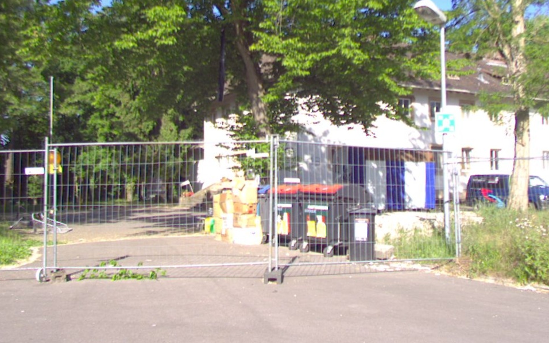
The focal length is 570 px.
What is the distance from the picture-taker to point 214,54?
17248mm

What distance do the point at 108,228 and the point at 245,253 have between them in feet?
42.2

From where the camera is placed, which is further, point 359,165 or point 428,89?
point 428,89

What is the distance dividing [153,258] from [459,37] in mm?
12495

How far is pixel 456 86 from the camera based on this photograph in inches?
1527

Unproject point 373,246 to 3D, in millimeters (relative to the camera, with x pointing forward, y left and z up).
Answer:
(10554, -1821, -1333)

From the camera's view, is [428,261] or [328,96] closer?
[428,261]

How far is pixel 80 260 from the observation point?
470 inches

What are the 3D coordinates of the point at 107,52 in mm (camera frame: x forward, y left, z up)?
(14298, 4183, 2904)

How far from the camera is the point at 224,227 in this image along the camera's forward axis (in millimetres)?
14782

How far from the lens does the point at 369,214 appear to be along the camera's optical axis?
1062 cm

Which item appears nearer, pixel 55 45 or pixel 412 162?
pixel 55 45

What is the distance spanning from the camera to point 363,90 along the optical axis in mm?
16967

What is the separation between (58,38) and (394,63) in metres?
9.60

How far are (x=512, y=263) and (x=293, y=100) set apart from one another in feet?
32.2

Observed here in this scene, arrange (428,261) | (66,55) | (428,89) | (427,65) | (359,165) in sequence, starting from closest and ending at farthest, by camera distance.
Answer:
(428,261) → (427,65) → (66,55) → (359,165) → (428,89)

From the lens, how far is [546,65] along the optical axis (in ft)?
58.8

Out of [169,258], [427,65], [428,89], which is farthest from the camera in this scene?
[428,89]

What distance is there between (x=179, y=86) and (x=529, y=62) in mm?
11174

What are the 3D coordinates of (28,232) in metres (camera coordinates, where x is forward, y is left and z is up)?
(23.37, 10.03, -2.40)

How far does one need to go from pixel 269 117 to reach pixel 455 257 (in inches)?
313

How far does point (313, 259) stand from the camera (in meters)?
11.4

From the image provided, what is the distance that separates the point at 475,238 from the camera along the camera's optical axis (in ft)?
38.8
